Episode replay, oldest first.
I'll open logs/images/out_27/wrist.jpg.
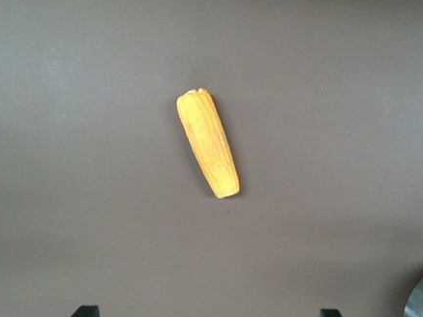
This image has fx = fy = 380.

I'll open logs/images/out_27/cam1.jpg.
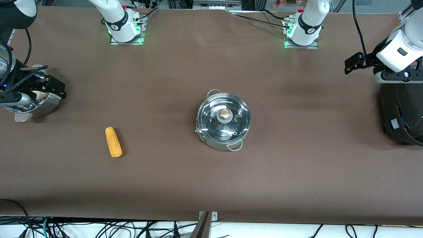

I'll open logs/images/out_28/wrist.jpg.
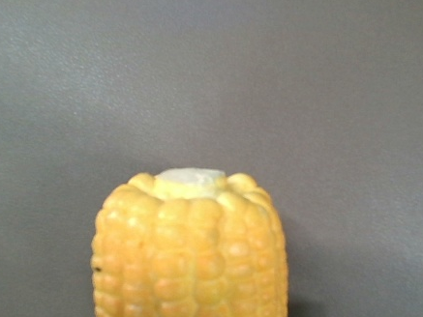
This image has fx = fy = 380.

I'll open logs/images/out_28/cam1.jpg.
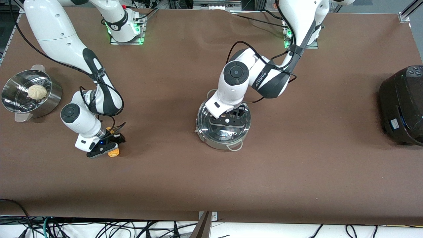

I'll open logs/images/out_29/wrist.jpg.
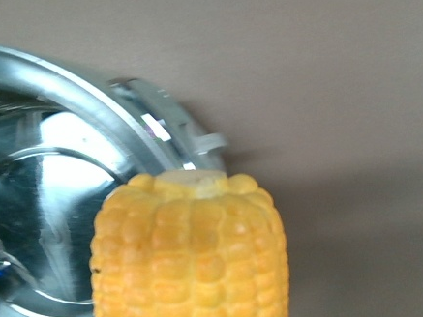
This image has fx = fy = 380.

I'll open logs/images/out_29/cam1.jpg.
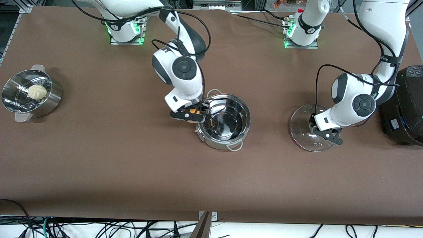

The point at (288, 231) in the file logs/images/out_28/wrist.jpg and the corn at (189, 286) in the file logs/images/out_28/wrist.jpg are 58mm apart.
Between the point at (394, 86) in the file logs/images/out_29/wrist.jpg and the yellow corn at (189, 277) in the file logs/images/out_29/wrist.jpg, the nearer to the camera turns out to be the yellow corn at (189, 277) in the file logs/images/out_29/wrist.jpg.
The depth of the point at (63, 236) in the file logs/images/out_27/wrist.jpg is 578mm.
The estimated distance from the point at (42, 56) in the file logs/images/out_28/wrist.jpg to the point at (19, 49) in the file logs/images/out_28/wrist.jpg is 9mm.
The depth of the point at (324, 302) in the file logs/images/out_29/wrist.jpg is 313mm.
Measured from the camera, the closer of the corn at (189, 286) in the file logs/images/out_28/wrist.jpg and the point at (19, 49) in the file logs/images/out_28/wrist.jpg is the corn at (189, 286) in the file logs/images/out_28/wrist.jpg.
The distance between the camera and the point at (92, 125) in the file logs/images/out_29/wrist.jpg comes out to 150mm.
